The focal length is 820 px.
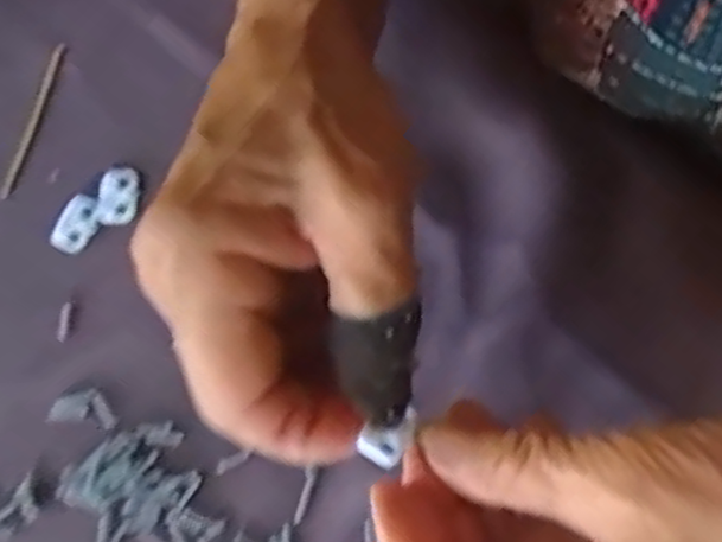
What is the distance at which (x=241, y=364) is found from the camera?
202mm

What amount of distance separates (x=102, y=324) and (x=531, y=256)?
150mm

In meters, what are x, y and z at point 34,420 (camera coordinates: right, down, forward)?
(-0.106, 0.052, 0.301)

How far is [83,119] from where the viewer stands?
0.337 metres

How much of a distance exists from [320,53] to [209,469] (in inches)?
5.78

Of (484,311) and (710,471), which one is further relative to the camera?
(484,311)

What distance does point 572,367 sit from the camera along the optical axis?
10.43 inches

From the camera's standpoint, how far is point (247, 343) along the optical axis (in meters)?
0.202

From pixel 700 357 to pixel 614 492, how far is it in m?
0.095

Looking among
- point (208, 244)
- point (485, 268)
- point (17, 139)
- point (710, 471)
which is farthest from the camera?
point (17, 139)

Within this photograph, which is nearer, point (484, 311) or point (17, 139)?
point (484, 311)

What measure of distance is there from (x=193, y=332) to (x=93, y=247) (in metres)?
0.133

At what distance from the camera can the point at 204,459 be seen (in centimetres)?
28.9

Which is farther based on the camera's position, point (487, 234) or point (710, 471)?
point (487, 234)

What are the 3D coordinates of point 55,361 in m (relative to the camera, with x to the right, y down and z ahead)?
(-0.101, 0.032, 0.307)

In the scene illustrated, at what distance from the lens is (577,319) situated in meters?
0.268

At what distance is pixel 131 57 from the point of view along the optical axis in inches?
13.40

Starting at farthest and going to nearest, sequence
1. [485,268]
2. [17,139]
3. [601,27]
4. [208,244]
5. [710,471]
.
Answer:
[17,139] > [485,268] > [601,27] > [208,244] > [710,471]

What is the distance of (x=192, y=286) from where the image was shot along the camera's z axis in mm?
197

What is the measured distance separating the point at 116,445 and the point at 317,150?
0.473 ft

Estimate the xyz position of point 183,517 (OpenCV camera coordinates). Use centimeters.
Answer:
(-5.7, 8.2, 28.2)

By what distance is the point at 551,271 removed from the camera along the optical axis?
274mm
